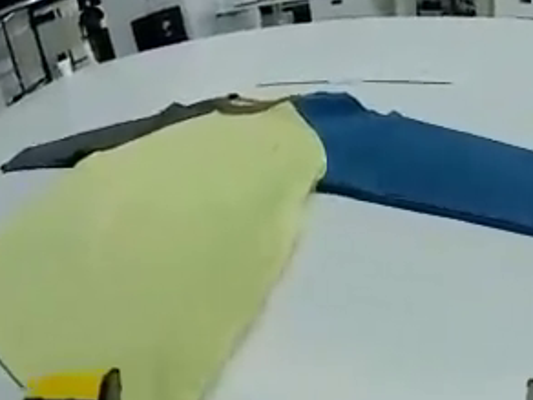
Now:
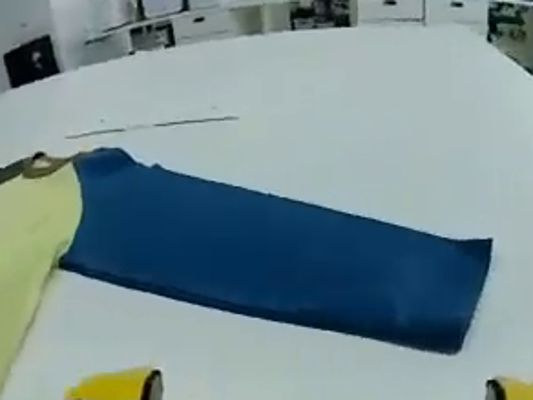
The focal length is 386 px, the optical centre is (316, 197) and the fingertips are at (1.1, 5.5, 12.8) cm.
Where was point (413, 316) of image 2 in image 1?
out of view
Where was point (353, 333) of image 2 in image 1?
out of view
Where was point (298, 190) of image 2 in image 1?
out of view
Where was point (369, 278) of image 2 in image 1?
out of view
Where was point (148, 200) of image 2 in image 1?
[400, 138]
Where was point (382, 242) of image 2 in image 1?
out of view
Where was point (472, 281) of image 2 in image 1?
out of view
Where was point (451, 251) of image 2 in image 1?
out of view
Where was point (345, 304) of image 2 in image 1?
out of view
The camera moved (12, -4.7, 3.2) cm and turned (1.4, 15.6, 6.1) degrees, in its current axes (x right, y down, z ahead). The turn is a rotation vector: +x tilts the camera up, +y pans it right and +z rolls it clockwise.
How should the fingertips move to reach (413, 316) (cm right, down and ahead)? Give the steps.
Match in image 1: out of view, so can't triangulate
Depth by eye ≈ 19.1 cm
Right of the camera ≈ 5.1 cm
Down from the camera ≈ 6.3 cm
Offset = (right, down, depth) − fingertips = (5.1, 6.3, 19.1) − (1.1, 5.5, 12.8) = (4.0, 0.8, 6.3) cm
Would closing now pinch that exact spot? no
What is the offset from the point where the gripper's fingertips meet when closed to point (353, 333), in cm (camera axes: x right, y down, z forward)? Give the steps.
Match in image 1: out of view, so can't triangulate
Depth by eye ≈ 18.9 cm
Right of the camera ≈ 1.9 cm
Down from the camera ≈ 7.0 cm
Offset = (right, down, depth) − fingertips = (1.9, 7.0, 18.9) − (1.1, 5.5, 12.8) = (0.8, 1.5, 6.1) cm
Would closing now pinch that exact spot? no
